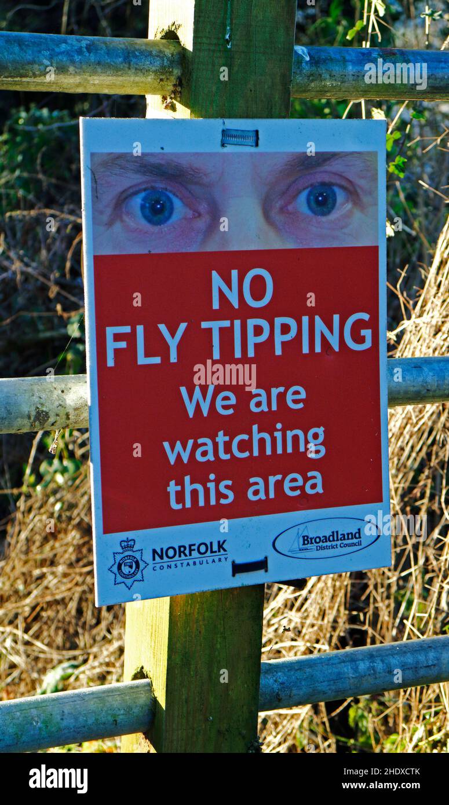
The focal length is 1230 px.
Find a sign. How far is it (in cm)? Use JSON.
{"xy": [234, 352], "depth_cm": 111.7}
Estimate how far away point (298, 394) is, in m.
1.15
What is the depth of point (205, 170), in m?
1.09
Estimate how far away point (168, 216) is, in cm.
108.8
